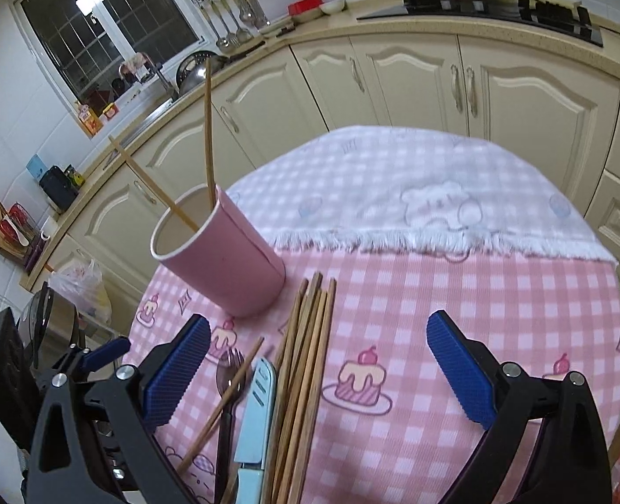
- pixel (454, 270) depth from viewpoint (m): 0.20
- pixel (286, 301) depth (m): 0.25
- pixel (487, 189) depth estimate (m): 0.22
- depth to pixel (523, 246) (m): 0.18
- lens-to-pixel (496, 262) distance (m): 0.19
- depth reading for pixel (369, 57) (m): 0.70
